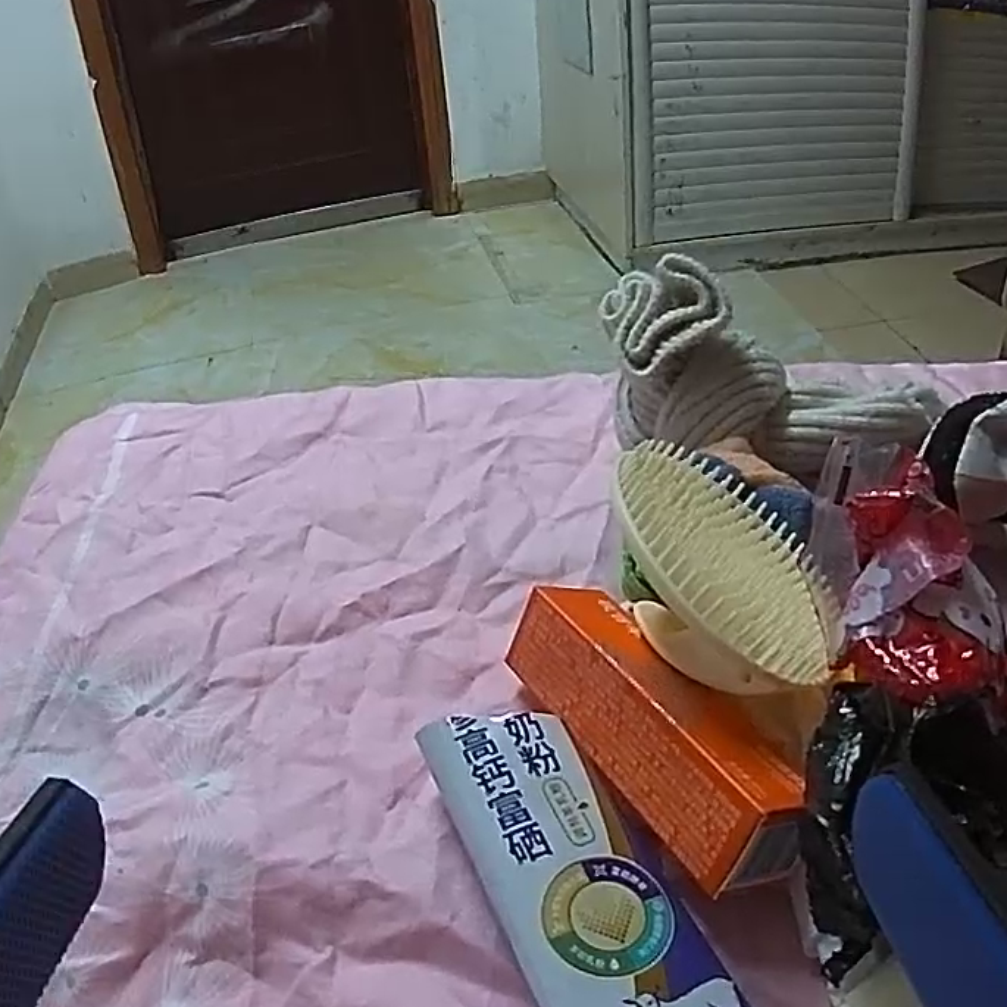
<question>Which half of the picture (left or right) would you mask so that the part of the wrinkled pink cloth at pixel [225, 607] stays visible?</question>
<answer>right</answer>
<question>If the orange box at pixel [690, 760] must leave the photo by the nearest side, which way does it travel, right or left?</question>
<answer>right</answer>
